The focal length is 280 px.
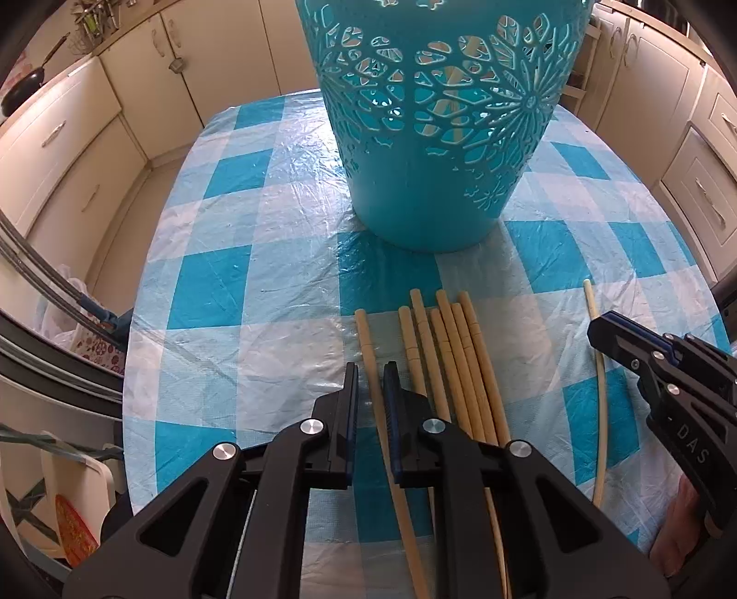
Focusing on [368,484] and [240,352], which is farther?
[240,352]

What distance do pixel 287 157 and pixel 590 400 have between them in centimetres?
29.0

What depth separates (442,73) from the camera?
6.8 centimetres

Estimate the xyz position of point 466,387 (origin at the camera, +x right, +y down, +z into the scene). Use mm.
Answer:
(49, 42, 128)

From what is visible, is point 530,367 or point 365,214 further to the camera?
point 365,214

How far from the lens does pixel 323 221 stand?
0.185m

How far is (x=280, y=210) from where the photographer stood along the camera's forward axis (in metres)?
0.193

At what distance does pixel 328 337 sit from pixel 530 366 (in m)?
0.111

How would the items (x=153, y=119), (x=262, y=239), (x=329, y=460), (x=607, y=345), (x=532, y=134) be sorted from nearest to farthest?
(x=329, y=460) → (x=532, y=134) → (x=607, y=345) → (x=262, y=239) → (x=153, y=119)

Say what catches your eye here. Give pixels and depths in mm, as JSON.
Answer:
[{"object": "teal cutout basket", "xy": [442, 120], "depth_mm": 86}, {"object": "bench", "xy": [277, 258], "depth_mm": 173}]

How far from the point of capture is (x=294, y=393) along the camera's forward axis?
0.135 m

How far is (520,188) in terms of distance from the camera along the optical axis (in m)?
0.195

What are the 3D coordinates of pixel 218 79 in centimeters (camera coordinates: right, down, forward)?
(-58.2, -87.3, 75.2)

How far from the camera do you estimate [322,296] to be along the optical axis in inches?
6.27

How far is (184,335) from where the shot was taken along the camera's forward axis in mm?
151

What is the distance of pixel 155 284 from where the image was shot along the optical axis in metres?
0.170

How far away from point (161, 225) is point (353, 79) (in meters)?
0.210

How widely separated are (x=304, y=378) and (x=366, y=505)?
0.071 m
